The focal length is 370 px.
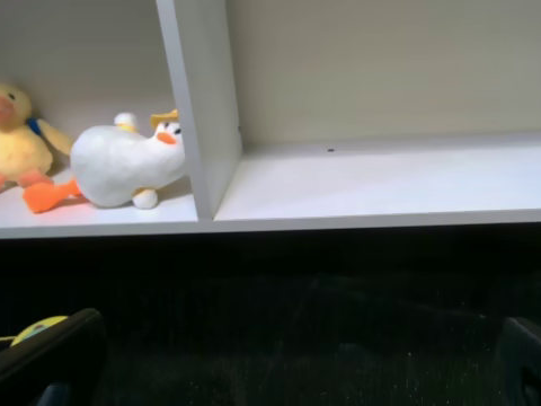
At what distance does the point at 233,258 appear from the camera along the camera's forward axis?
16.28 inches

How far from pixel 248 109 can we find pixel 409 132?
21.2cm

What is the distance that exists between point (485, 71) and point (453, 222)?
0.25m

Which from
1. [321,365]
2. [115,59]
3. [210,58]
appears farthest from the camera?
[115,59]

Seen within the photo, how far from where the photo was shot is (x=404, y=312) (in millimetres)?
322

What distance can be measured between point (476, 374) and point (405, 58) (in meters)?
0.34

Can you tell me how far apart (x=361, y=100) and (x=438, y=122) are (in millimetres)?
107

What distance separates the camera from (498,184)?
341 millimetres

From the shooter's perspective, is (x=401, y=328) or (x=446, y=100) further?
(x=446, y=100)

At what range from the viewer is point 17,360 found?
0.247ft

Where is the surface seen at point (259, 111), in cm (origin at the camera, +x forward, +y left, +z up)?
(47.1, 1.3, 11.7)

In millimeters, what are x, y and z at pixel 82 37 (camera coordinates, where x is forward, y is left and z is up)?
(428, 214, 189)

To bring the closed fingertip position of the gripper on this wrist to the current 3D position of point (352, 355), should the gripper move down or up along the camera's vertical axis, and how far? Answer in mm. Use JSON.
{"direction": "down", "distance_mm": 90}

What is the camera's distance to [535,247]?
0.38m

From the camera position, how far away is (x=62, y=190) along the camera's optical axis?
37.0 cm

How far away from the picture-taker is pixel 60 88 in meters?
0.45

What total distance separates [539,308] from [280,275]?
23.5 centimetres

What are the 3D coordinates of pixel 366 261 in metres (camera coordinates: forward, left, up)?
(0.387, -0.102, -0.061)

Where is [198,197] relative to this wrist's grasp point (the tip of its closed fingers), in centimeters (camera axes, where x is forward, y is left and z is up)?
(21.5, 6.4, 3.6)

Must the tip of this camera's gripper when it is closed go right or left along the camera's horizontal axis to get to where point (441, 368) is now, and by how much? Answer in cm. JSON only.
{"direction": "right", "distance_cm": 12.5}

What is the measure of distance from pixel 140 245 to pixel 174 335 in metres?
0.17

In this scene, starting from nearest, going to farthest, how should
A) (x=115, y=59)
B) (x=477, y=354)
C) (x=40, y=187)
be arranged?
(x=477, y=354), (x=40, y=187), (x=115, y=59)

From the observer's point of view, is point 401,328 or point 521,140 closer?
point 401,328

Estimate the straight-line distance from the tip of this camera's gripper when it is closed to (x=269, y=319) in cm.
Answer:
24.3

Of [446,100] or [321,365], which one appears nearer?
[321,365]

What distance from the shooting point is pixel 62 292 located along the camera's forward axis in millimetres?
395

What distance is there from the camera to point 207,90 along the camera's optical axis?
32.2cm
